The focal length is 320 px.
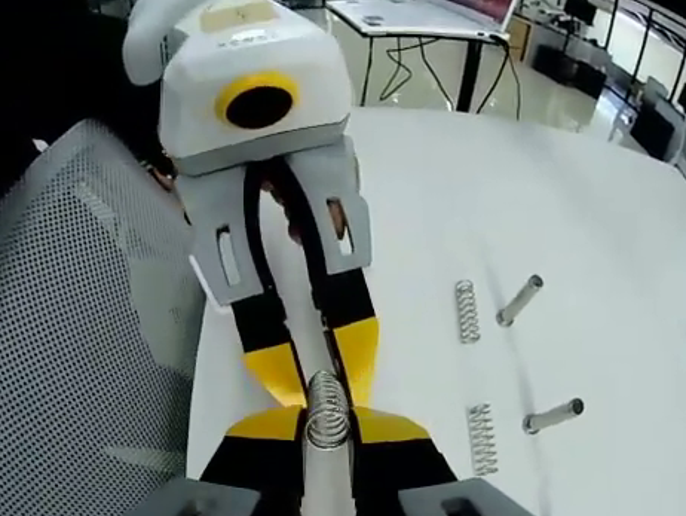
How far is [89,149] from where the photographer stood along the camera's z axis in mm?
165

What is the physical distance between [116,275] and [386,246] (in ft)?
0.777

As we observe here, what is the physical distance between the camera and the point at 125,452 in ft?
0.485

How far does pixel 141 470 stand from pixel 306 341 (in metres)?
0.166

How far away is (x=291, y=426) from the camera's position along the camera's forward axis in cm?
9.3

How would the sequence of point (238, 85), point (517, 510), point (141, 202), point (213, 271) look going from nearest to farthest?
point (517, 510), point (238, 85), point (213, 271), point (141, 202)

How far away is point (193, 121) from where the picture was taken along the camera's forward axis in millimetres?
84

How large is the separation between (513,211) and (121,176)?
1.354 ft

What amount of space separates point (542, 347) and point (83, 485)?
1.217 feet

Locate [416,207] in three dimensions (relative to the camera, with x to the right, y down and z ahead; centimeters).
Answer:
(8.2, -5.7, 34.1)

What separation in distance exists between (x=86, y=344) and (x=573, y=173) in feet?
2.164

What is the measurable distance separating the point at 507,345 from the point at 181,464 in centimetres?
28.7

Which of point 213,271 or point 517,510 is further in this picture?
point 213,271

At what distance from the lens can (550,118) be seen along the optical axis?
2.120m

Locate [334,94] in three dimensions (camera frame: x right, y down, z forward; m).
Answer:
(-0.002, -0.055, 0.095)

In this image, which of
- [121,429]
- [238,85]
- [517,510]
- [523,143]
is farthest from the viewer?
[523,143]

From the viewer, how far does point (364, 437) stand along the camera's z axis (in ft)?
0.286

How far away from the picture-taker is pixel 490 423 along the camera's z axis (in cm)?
19.1

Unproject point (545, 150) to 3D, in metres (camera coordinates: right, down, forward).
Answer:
(0.361, -0.195, 0.452)

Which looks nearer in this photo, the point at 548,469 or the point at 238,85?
the point at 238,85

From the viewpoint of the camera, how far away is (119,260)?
191 mm

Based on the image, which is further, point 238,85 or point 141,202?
point 141,202

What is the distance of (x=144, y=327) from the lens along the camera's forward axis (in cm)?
20.3
